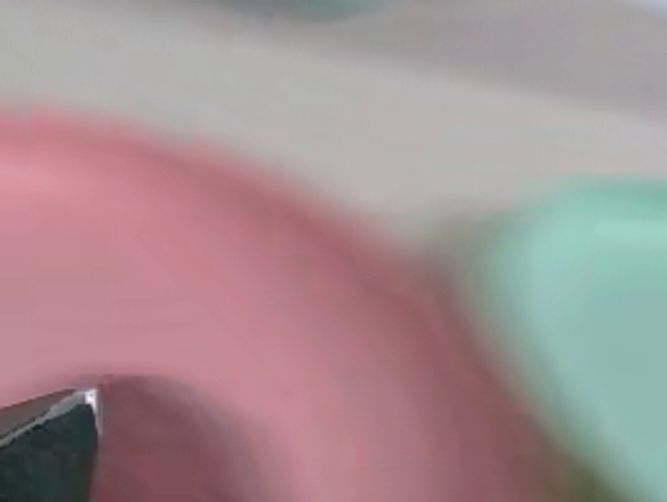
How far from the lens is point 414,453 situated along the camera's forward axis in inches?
8.79

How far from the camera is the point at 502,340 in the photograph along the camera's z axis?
0.262m

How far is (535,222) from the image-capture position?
0.315 metres

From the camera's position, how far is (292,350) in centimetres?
24.6

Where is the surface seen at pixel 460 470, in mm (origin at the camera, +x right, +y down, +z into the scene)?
(28, 49, 217)

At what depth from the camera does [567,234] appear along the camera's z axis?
0.323 meters

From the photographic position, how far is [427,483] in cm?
21.6

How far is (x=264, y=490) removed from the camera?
0.670 ft

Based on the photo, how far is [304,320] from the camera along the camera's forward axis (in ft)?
0.838

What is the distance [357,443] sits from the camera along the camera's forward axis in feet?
0.731

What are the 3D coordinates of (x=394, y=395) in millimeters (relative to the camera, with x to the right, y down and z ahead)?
(15, 35, 237)
